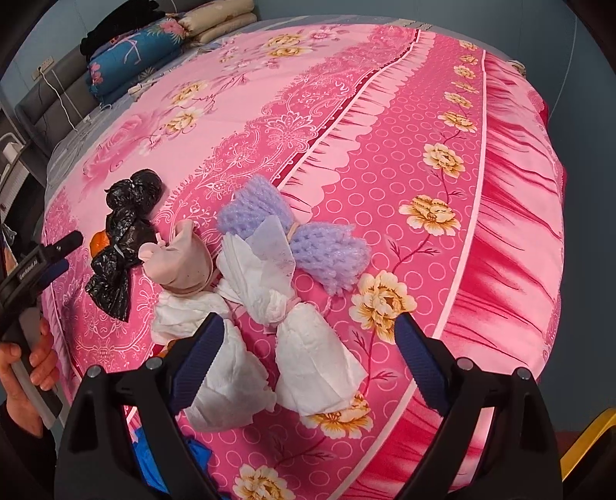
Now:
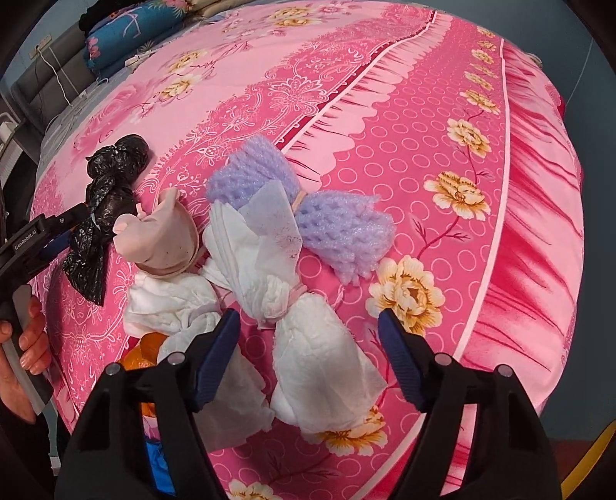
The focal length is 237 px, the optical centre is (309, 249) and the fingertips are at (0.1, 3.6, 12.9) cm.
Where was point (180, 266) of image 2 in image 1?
[198, 286]
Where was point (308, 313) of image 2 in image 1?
[301, 317]
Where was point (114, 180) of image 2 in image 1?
[135, 212]
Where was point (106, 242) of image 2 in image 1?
[130, 266]
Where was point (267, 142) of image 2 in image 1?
[265, 181]
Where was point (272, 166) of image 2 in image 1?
[270, 202]
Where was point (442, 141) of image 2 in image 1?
[418, 167]
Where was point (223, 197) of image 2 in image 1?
[232, 229]
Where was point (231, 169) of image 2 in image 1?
[237, 205]
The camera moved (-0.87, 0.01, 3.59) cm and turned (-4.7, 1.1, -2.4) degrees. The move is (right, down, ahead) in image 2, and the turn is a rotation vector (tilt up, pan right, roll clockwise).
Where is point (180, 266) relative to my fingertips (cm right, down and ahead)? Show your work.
Match in image 1: (198, 286)
Lens distortion: too large to triangulate
Depth by eye ≈ 13.4 cm
Right of the camera ≈ -8.2 cm
Down from the camera ≈ 1.1 cm
From the fingertips = (right, down, depth) − fingertips = (-8.2, 1.1, 13.4) − (0.1, 3.6, 12.9) = (-8.3, -2.5, 0.5) cm
Between the fingers? no
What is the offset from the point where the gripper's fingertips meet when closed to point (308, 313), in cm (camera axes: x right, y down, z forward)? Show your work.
Match in image 1: (301, 317)
Lens distortion: too large to triangulate
Depth by eye ≈ 10.7 cm
Right of the camera = (x − centre x) × depth ÷ focal length = (308 − 309) × 10.7 ÷ 237 = 0.0 cm
Down from the camera = (y − centre y) × depth ÷ focal length = (313 − 249) × 10.7 ÷ 237 = 2.9 cm
From the fingertips = (right, down, depth) − fingertips = (0.0, 2.9, 10.7) − (0.1, 3.6, 12.9) = (-0.1, -0.7, -2.2) cm
Between the fingers? maybe
